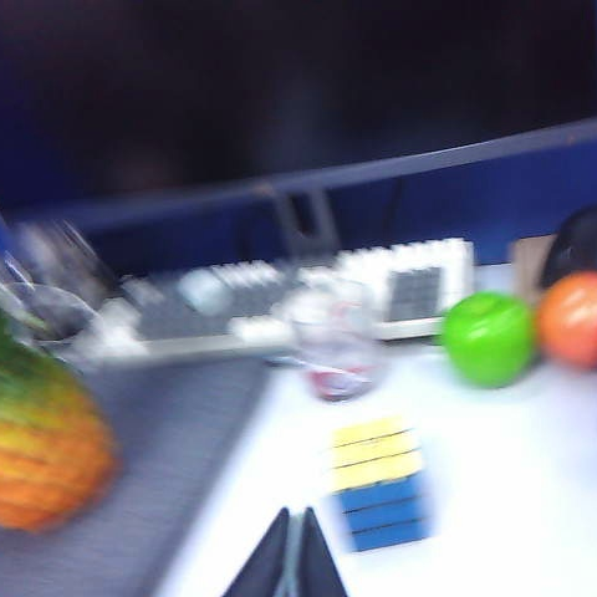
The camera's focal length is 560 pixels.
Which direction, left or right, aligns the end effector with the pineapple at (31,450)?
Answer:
Left
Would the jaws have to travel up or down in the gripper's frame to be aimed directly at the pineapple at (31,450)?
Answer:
Down
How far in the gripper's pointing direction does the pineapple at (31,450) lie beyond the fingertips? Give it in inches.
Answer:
Approx. 8.5 in
